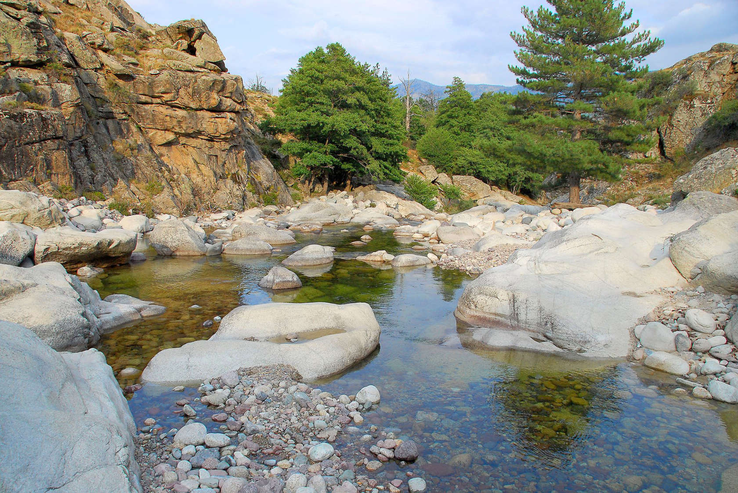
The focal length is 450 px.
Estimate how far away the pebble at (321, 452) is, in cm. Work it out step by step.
Opposite edges: (308, 457), (333, 447)
True size: about 29.2 cm
Size in the image = sqrt((333 - 308)^2 + (457 - 447)^2) = 27 px
Depth = focal length * true size / size in the image = 450 * 29.2 / 27 = 486.7 cm
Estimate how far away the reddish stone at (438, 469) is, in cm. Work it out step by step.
Opposite edges: (423, 468), (455, 470)
True size: about 34.8 cm
Size in the image = sqrt((455 - 423)^2 + (470 - 468)^2) = 32 px
Depth = focal length * true size / size in the image = 450 * 34.8 / 32 = 489.4 cm
